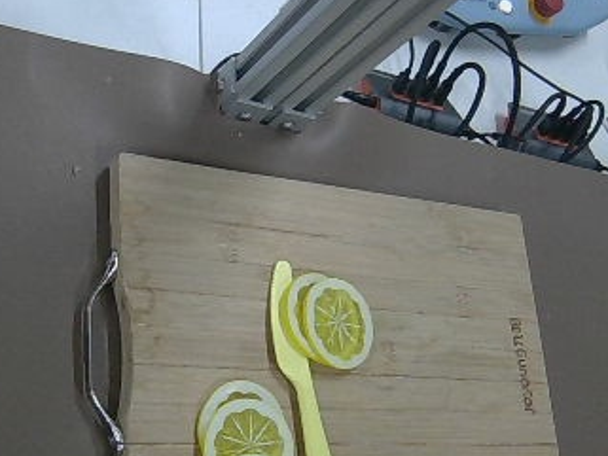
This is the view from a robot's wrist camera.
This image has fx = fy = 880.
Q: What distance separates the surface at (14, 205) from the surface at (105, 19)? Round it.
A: Roughly 10 inches.
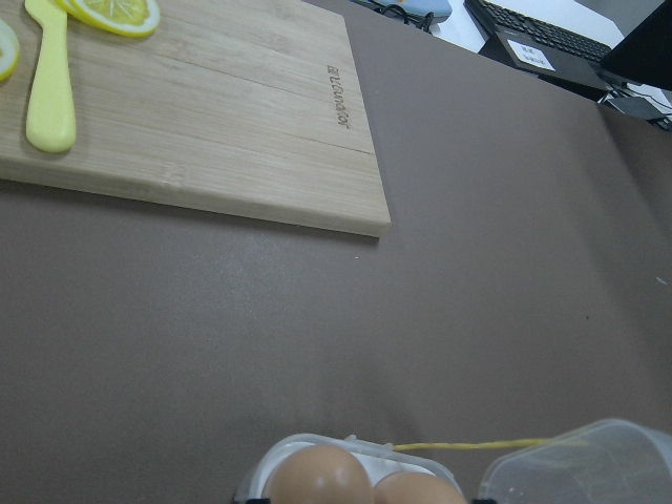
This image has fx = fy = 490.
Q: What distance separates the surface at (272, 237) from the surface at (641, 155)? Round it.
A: Roughly 22 inches.
